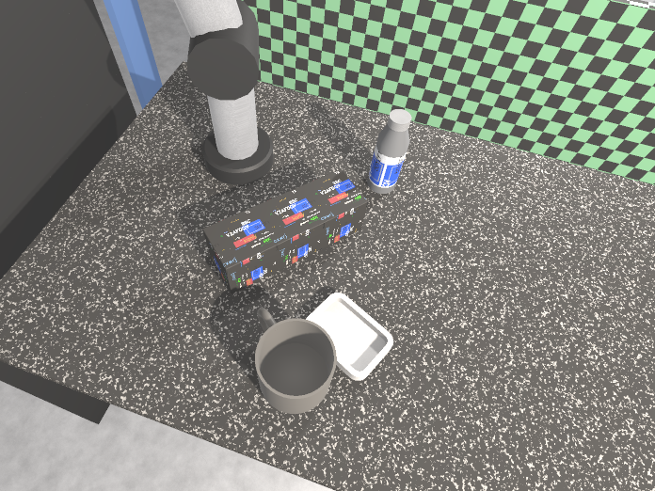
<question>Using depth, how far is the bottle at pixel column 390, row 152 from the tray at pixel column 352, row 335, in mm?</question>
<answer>259 mm</answer>
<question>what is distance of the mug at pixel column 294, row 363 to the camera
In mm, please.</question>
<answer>511 mm</answer>
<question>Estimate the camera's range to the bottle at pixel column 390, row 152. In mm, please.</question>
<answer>596 mm</answer>
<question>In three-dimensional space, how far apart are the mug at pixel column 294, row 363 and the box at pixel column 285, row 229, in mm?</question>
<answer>168 mm</answer>
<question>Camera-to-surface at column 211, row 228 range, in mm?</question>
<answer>529 mm</answer>
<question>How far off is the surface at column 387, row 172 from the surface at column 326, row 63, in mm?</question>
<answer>432 mm</answer>
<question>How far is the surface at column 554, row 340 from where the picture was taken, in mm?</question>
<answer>562 mm</answer>
